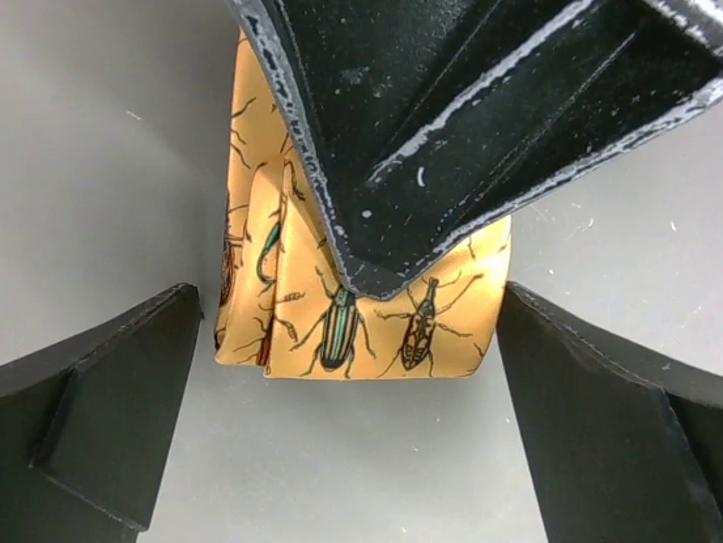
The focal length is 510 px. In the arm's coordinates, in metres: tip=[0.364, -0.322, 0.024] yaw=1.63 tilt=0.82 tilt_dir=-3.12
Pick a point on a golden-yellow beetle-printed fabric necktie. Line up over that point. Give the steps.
Golden-yellow beetle-printed fabric necktie: pixel (289, 319)
Where the gripper would land: (344, 295)
Gap right in the picture ≈ -0.014 m
Gap up in the picture ≈ -0.001 m
Picture right, in the arm's axes = (cos(yaw), sin(yaw)) = (cos(1.63), sin(1.63)) = (-0.059, 0.998)
Picture up, in the arm's axes = (-sin(yaw), cos(yaw)) = (-0.998, -0.059)
Move = gap right · picture right + gap up · picture up = -0.014 · (-0.059, 0.998) + (-0.001) · (-0.998, -0.059) = (0.002, -0.014) m
New position = tip + move = (0.364, -0.322) + (0.002, -0.014) = (0.366, -0.336) m
Distance to move = √(0.002² + (-0.014)²) = 0.014 m
Lined up to begin with (within 0.02 m)? 0.014 < 0.02, so yes
